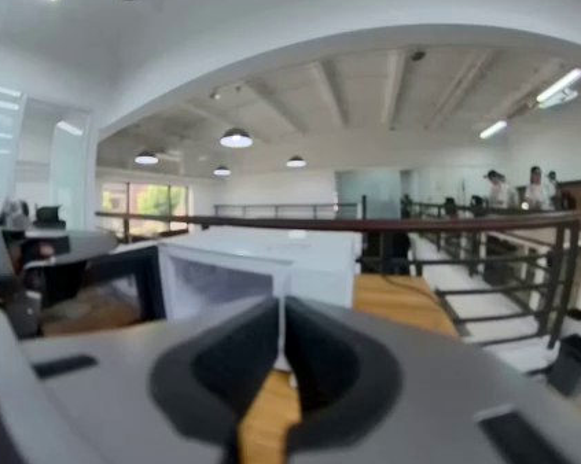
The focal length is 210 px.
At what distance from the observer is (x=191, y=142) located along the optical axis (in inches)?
191.39

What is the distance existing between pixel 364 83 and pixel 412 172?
2.566 metres

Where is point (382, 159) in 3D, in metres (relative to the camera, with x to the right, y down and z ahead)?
(2.311, -1.732, 4.690)

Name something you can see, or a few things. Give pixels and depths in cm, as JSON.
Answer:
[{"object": "microwave", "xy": [263, 265], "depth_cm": 35.9}]

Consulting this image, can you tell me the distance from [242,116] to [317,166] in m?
2.344

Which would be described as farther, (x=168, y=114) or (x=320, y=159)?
(x=320, y=159)

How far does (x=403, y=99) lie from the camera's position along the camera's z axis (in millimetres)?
3393

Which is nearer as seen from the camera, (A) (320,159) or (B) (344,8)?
(B) (344,8)

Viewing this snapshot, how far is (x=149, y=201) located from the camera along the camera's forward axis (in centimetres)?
454.6

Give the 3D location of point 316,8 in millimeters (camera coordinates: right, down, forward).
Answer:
(199, -1469, 895)

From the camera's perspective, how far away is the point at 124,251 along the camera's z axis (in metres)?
0.356

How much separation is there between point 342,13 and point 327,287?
1573 millimetres

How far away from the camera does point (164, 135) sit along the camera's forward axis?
14.483ft

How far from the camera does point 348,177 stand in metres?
5.166

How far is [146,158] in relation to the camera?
13.043 ft

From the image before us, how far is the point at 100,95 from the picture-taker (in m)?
1.809

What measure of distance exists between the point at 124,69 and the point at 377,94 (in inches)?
178.32

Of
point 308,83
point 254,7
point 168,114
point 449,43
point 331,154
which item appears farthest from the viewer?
point 331,154
